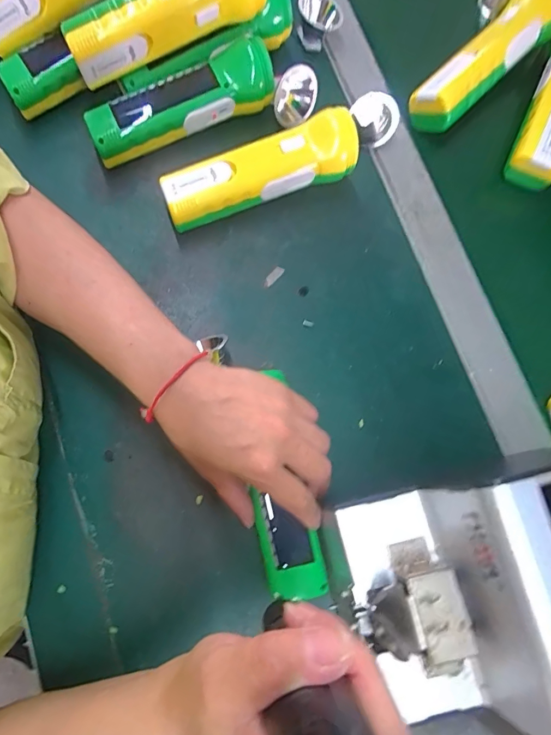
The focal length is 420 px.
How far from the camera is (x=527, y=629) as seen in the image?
188 millimetres

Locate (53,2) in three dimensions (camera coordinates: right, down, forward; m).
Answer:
(-0.186, -0.296, 0.365)

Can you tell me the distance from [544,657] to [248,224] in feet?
1.177

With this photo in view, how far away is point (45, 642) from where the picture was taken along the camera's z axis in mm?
267

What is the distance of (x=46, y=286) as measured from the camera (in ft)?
0.883

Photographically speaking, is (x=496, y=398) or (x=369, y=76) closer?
(x=496, y=398)

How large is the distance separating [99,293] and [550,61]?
1.508 ft

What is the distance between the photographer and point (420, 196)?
423 mm

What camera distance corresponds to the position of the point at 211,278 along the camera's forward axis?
375mm

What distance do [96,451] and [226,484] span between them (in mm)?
121

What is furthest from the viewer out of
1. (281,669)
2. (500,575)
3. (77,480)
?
(77,480)

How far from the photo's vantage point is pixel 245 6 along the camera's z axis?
370 millimetres

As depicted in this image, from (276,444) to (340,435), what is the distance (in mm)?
119

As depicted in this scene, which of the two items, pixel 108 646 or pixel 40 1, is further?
pixel 40 1

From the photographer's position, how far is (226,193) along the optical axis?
35.9cm

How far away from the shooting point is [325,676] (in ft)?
0.436

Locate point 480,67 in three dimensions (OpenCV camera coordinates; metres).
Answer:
(0.175, -0.256, 0.423)

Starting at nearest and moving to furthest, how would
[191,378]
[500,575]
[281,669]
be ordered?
[281,669]
[500,575]
[191,378]

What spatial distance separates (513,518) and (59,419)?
0.311 metres

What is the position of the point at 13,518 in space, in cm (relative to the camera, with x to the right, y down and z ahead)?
(-17.1, 9.9, 24.6)

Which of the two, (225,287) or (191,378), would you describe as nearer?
(191,378)

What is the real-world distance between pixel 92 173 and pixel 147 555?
0.341 meters

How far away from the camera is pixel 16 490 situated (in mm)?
250
